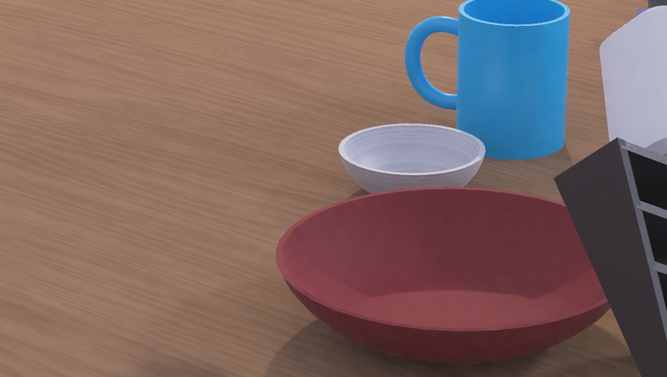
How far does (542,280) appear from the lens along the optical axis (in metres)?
1.055

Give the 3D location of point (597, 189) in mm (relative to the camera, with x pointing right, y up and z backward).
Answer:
(82, 0, -640)

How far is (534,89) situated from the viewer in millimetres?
1228

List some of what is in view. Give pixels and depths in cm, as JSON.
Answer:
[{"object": "bowl", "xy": [410, 157], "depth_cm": 121.8}]

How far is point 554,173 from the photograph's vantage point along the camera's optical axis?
4.008 feet

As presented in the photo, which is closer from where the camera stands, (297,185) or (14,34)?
(297,185)

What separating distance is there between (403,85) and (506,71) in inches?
6.33

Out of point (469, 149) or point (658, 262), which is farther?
point (469, 149)

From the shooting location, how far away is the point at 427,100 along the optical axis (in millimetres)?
1283

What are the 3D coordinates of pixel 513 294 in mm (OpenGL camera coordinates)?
(92, -54, -1051)

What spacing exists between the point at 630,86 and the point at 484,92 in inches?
22.09

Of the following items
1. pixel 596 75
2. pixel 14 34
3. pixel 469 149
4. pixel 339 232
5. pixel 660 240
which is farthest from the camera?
pixel 14 34

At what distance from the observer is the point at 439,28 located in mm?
1262

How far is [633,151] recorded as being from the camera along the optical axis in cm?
63.5

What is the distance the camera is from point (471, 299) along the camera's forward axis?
3.431ft

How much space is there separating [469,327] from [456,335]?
0.277 ft

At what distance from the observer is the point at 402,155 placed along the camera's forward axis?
1.218 metres

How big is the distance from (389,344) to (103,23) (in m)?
0.621
